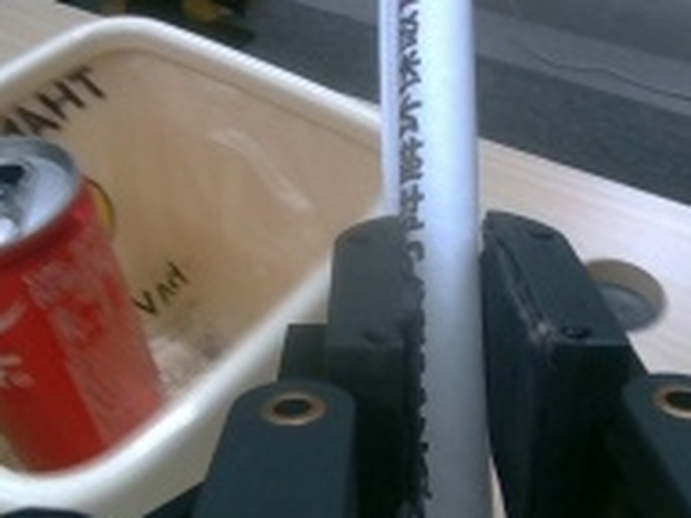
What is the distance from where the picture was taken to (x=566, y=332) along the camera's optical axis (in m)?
0.075

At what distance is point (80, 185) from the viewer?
8.87 inches

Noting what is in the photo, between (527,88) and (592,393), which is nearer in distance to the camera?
(592,393)

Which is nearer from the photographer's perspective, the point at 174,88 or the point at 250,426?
the point at 250,426

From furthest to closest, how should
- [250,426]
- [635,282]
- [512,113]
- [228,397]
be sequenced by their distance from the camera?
[512,113]
[635,282]
[228,397]
[250,426]

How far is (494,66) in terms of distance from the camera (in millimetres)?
1675

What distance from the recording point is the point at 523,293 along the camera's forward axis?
83mm

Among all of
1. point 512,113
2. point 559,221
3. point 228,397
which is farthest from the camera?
point 512,113

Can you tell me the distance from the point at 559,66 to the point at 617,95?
0.497 ft

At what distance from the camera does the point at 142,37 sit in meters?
0.292

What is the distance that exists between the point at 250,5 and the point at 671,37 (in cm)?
99.4

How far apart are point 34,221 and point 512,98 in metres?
1.481

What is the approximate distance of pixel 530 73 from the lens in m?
1.655

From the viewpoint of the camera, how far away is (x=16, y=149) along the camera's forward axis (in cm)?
24.1

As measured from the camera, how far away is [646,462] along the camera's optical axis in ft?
0.212

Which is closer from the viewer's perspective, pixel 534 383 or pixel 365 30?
pixel 534 383

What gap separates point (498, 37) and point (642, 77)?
333 millimetres

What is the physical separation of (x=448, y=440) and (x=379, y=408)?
0.016 m

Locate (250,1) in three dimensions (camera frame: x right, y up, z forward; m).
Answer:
(-0.233, 0.633, 1.903)

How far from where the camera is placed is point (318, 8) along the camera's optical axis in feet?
6.118

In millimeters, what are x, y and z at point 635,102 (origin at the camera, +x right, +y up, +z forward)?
(593, 320, 1565)

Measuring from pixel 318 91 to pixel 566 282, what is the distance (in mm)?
189

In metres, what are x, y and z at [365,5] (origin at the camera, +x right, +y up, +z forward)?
(0.049, 0.614, 1.864)
